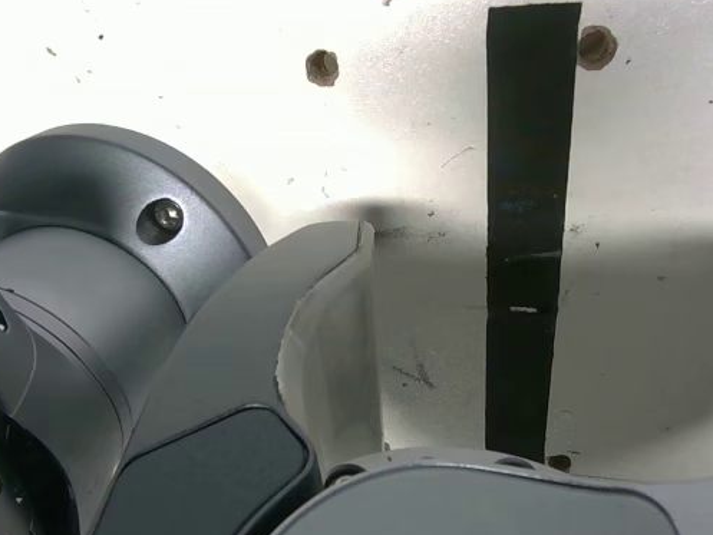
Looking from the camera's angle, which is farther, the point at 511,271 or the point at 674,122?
the point at 511,271

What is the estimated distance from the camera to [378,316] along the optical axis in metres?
0.176

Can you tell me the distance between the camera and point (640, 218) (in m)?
0.142

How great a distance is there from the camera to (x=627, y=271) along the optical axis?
0.491 ft

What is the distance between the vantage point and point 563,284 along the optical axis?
0.156 metres

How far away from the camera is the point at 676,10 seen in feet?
0.386

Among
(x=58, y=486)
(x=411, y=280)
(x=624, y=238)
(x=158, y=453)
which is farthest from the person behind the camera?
(x=411, y=280)

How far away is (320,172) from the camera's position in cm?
15.6

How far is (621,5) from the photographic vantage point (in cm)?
12.0

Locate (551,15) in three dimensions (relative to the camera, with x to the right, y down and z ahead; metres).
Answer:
(0.043, -0.056, 0.123)

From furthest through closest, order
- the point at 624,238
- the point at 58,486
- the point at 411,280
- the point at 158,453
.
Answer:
the point at 411,280, the point at 624,238, the point at 58,486, the point at 158,453

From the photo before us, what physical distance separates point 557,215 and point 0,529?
0.141 metres

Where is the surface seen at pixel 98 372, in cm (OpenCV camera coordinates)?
(-6.0, 2.5, 13.1)

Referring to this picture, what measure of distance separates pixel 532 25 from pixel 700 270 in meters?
0.078

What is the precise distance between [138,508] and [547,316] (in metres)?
0.128

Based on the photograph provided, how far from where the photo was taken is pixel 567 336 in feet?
0.539

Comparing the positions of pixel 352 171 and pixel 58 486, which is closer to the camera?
pixel 58 486

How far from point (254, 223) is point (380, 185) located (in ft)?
0.134

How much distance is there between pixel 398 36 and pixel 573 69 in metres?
0.041

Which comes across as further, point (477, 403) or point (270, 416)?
point (477, 403)

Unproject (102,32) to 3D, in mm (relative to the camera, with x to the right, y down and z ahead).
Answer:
(-67, -62, 149)

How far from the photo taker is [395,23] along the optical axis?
13.2 centimetres
